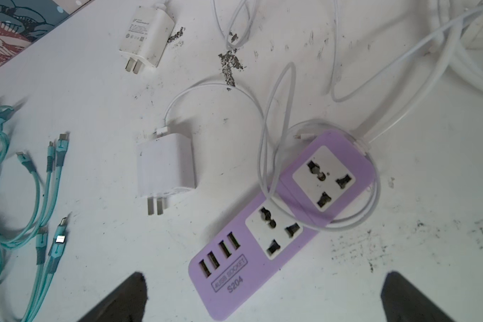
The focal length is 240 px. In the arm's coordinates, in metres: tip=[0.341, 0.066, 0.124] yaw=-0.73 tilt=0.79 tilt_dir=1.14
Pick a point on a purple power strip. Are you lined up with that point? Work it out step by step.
Purple power strip: pixel (280, 229)
Where the gripper would land if lowered vertically: (297, 255)
Error right in the image ≈ -0.012 m
Error up in the image ≈ 0.016 m
Image right, in the arm's axes = (cos(yaw), sin(yaw)) = (cos(-0.73), sin(-0.73)) = (0.745, -0.667)
Image up, in the arm's axes = (-sin(yaw), cos(yaw)) = (0.667, 0.745)
Move = error right * image right + error up * image up = -0.012 * (0.745, -0.667) + 0.016 * (0.667, 0.745) = (0.002, 0.020) m
New position = tip + move = (0.341, 0.066) + (0.002, 0.020) = (0.343, 0.086) m
Length of the move = sqrt(0.002^2 + 0.020^2) = 0.02010 m
Lined up (within 0.02 m)? 0.02010 >= 0.02, so no
